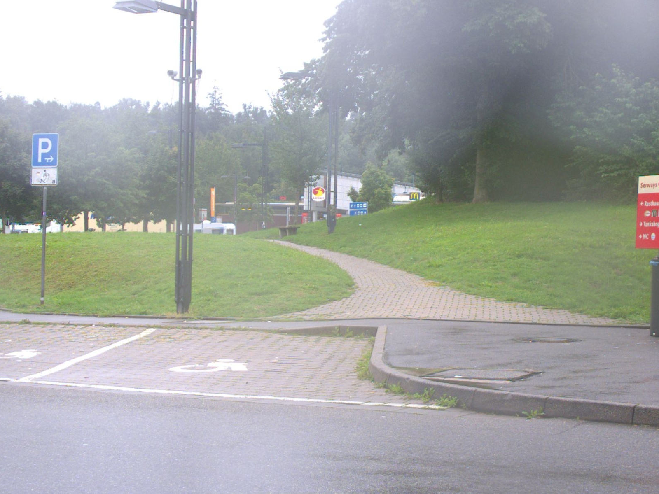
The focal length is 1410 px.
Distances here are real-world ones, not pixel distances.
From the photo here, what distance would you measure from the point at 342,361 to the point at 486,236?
17826 mm

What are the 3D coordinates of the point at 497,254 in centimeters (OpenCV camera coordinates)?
(359, 15, 3028)

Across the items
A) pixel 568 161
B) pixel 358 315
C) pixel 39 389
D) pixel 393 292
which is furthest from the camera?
pixel 568 161

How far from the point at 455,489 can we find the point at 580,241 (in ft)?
74.3

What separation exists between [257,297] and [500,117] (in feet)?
75.4

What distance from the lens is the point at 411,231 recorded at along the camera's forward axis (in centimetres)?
4039

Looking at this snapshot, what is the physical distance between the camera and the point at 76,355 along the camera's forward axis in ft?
56.8

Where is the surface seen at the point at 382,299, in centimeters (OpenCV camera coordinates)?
(90, 89, 2405)

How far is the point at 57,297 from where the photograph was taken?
2561cm

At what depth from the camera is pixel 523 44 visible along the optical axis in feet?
144

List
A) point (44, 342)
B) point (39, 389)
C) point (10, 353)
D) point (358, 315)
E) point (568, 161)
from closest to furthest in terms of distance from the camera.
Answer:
point (39, 389) < point (10, 353) < point (44, 342) < point (358, 315) < point (568, 161)

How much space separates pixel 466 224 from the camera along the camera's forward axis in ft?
128

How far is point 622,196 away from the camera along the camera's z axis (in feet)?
138

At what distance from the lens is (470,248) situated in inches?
1261

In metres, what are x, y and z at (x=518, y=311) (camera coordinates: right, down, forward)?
(2.89, 0.97, 21.67)

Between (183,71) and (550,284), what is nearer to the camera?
(183,71)

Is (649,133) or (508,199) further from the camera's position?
(508,199)

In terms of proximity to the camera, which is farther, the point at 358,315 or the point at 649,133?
the point at 649,133

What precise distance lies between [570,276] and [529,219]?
1168cm

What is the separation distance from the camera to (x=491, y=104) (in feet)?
153

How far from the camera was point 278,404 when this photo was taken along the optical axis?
41.2 ft

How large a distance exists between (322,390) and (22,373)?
3.83 meters

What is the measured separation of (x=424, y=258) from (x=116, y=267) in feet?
26.2
